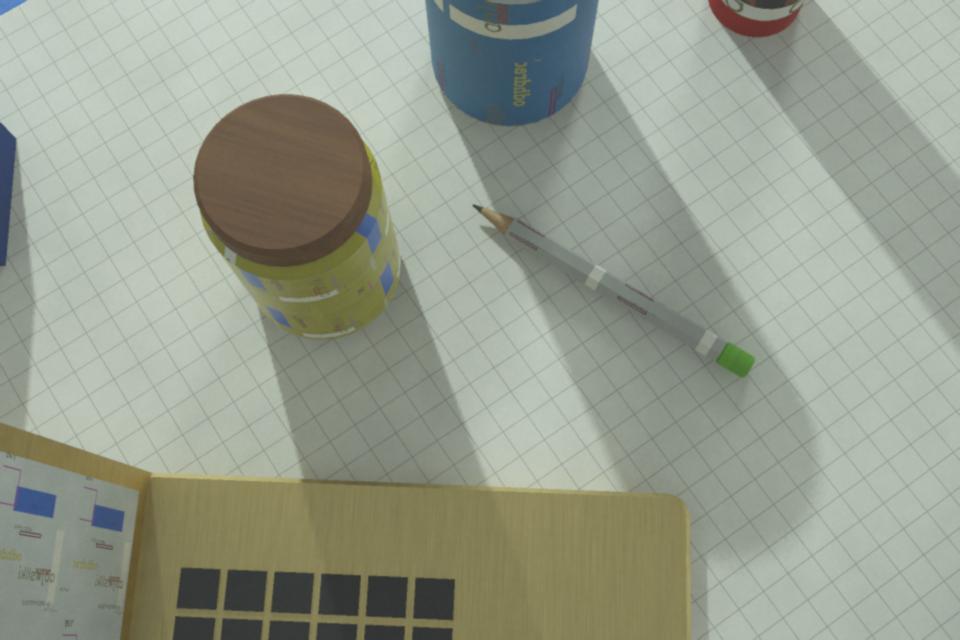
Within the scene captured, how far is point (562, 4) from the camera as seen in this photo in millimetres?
406

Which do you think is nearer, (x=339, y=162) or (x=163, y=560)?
(x=339, y=162)

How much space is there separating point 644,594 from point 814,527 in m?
0.08

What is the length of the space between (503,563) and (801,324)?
0.17 meters

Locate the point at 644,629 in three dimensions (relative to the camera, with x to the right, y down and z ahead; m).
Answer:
(0.065, 0.123, 0.424)

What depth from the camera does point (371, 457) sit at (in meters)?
0.46

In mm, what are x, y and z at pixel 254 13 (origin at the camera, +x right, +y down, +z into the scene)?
(-109, -148, 517)

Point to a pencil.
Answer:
(622, 293)

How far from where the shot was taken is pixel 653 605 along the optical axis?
1.400 feet

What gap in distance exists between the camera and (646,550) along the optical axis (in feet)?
1.42

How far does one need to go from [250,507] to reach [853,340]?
26.8 cm

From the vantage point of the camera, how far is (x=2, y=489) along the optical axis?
0.34m

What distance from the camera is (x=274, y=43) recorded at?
0.51m

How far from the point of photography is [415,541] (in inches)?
17.12

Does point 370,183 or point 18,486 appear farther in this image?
point 370,183

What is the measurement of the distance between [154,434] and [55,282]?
86 mm

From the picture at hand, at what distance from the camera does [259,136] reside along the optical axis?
0.38 meters

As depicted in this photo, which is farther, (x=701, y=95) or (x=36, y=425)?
(x=701, y=95)
